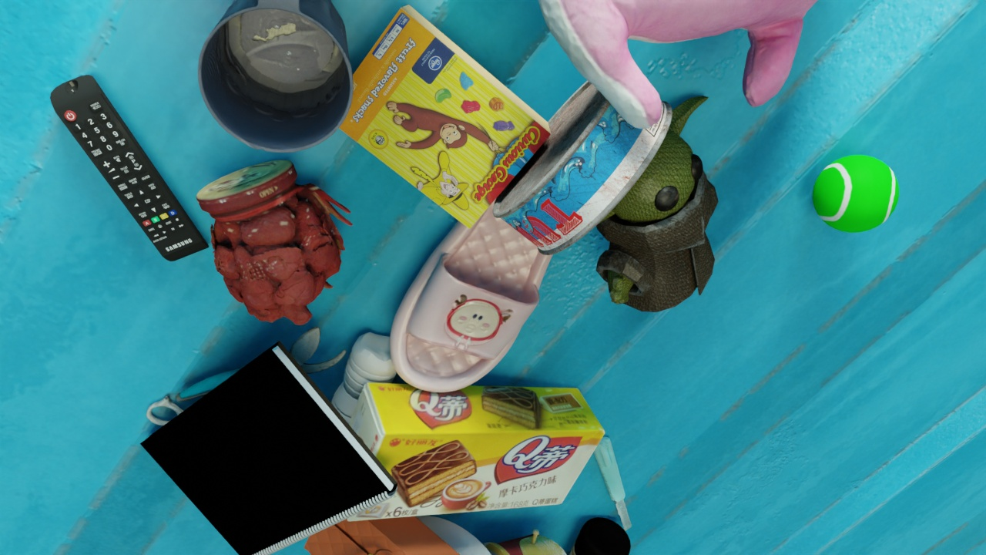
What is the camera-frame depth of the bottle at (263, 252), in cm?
51.9
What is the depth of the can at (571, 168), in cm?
47.6
